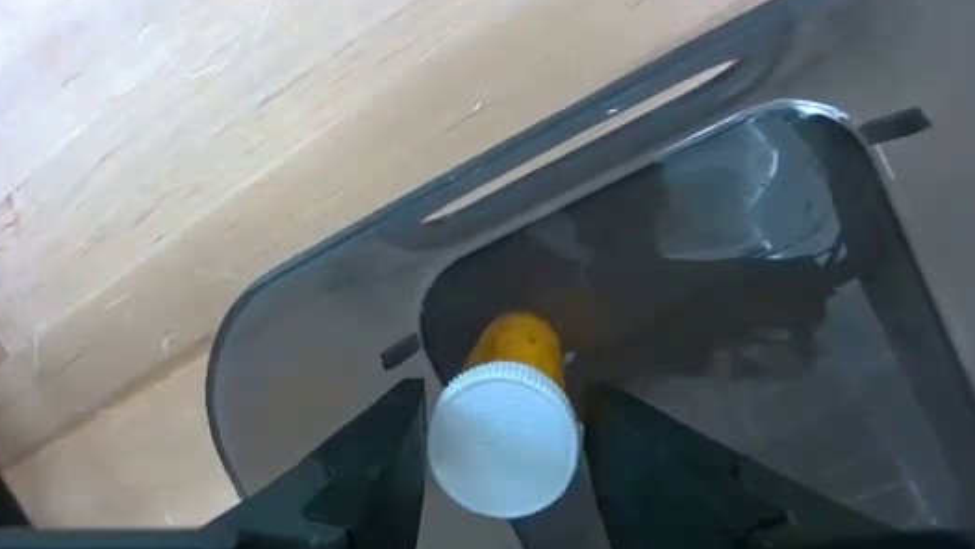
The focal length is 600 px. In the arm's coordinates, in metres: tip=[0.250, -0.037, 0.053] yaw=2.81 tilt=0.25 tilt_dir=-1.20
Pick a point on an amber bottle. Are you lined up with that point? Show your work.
Amber bottle: pixel (506, 423)
Spot straight below the gripper: (507, 405)
Gap right in the image ≈ 0.000 m
Gap up in the image ≈ 0.000 m
Image right, in the arm's axes = (cos(yaw), sin(yaw)) = (cos(2.81), sin(2.81)) = (-0.946, 0.326)
Image up, in the arm's axes = (-sin(yaw), cos(yaw)) = (-0.326, -0.946)
Move = gap right × image right + gap up × image up = 0.000 × (-0.946, 0.326) + 0.000 × (-0.326, -0.946) = (0.000, 0.000) m
Goal = tip + move = (0.250, -0.037) + (0.000, 0.000) = (0.250, -0.037) m
Distance to move = √(0.000² + 0.000²) = 0.000 m
Lined up (within 0.02 m)? 0.000 < 0.02, so yes
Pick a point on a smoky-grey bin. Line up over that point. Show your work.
Smoky-grey bin: pixel (818, 295)
Spot straight below the gripper: (507, 405)
Gap right in the image ≈ 0.073 m
Gap up in the image ≈ 0.013 m
Image right, in the arm's axes = (cos(yaw), sin(yaw)) = (cos(2.81), sin(2.81)) = (-0.946, 0.326)
Image up, in the arm's axes = (-sin(yaw), cos(yaw)) = (-0.326, -0.946)
Move = gap right × image right + gap up × image up = 0.073 × (-0.946, 0.326) + 0.013 × (-0.326, -0.946) = (-0.073, 0.012) m
Goal = tip + move = (0.250, -0.037) + (-0.073, 0.012) = (0.177, -0.025) m
Distance to move = √((-0.073)² + 0.012²) = 0.074 m
Lined up to begin with (within 0.02 m)? 0.074 ≥ 0.02, so no
